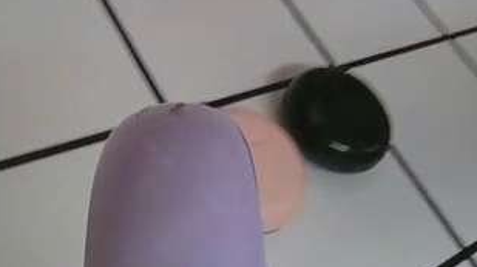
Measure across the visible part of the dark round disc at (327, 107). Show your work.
Physical span ≈ 4.7 cm
Edges: (305, 73), (368, 168)
Span in the image = √((368 - 305)² + (168 - 73)²) = 114 px
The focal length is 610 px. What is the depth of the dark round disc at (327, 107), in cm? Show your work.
Depth = focal length × physical span / span in the image = 610 × 4.7 / 114 = 25.1 cm
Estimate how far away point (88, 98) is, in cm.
23.4
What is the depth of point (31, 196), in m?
0.202
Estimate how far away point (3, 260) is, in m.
0.187
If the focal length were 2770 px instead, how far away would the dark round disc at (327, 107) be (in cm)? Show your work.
Depth = focal length × physical span / span in the image = 2770 × 4.7 / 114 = 114.2 cm
